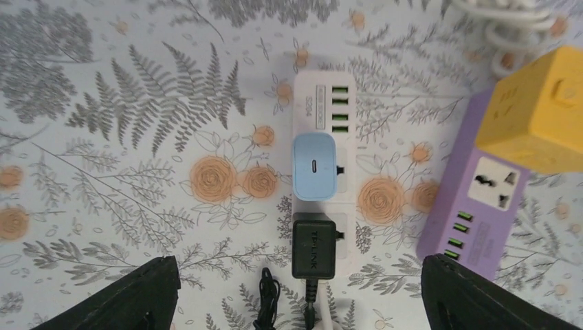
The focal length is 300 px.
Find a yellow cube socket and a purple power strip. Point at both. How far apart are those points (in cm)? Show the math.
Yellow cube socket: pixel (531, 128), depth ≈ 17.3 cm
Purple power strip: pixel (476, 254), depth ≈ 22.5 cm
Difference in the image plane ≈ 8.9 cm
Depth difference = 22.5 - 17.3 = 5.2 cm
Distance = √(difference in the image plane² + depth difference²) = √(8.9² + 5.2²) = 10.3 cm
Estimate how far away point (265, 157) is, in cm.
25.8
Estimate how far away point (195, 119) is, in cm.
26.0
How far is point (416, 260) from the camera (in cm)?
25.5
